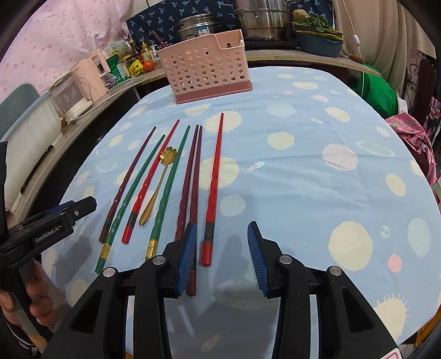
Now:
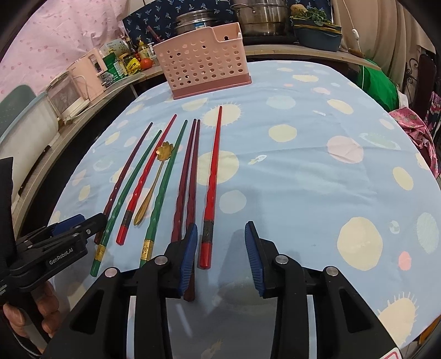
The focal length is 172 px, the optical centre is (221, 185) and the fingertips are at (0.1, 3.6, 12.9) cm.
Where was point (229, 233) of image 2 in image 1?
[228, 234]
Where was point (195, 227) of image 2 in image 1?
[194, 228]
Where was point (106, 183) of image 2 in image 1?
[111, 184]
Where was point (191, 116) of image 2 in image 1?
[193, 122]
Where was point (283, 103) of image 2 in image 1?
[282, 111]
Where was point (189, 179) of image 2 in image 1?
[192, 183]
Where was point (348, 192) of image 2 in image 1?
[341, 198]
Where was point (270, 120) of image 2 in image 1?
[269, 128]
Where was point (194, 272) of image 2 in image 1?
[195, 269]
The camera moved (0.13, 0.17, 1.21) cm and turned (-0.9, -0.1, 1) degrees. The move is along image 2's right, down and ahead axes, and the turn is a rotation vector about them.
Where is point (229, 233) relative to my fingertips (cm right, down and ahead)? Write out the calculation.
In image 1: (228, 234)
Lens distortion: small
Without the rotation = (228, 234) rotated by (0.9, 0.1, -1) degrees = (229, 231)
Parallax in y = 231 − 233 = -2 px, too small to triangulate
Depth by eye ≈ 13.4 cm
Right of the camera = (x − centre x) × depth / focal length = (229 − 221) × 13.4 / 172 = 0.6 cm
Down from the camera = (y − centre y) × depth / focal length = (233 − 185) × 13.4 / 172 = 3.7 cm
Offset = (right, down, depth) − fingertips = (0.6, 3.7, 13.4) − (0.1, 3.6, 12.9) = (0.5, 0.1, 0.5) cm
Is that point where the fingertips would close? yes
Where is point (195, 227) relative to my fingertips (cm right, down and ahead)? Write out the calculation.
In image 1: (194, 228)
Lens distortion: small
Without the rotation = (194, 228) rotated by (0.9, 0.1, -1) degrees = (195, 226)
Parallax in y = 226 − 227 = -1 px, too small to triangulate
Depth by eye ≈ 11.7 cm
Right of the camera = (x − centre x) × depth / focal length = (195 − 221) × 11.7 / 172 = -1.8 cm
Down from the camera = (y − centre y) × depth / focal length = (227 − 185) × 11.7 / 172 = 2.9 cm
Offset = (right, down, depth) − fingertips = (-1.8, 2.9, 11.7) − (0.1, 3.6, 12.9) = (-1.9, -0.7, -1.2) cm
Is that point where the fingertips would close? maybe
